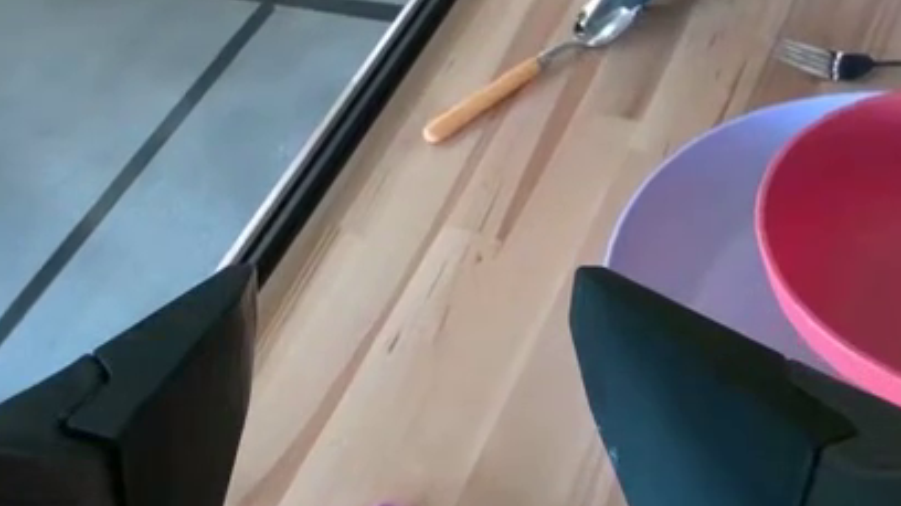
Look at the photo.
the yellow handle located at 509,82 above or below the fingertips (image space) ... above
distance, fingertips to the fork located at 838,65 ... 43.9 cm
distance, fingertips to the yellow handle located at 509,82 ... 42.9 cm
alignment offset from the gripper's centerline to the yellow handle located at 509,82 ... right 9.2 cm, down 5.6 cm
